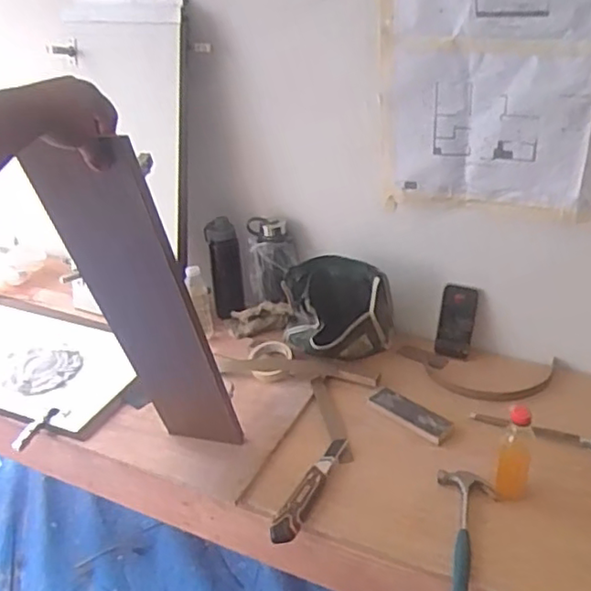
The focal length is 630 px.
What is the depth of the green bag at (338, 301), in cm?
141.9
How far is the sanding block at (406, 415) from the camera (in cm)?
125.9
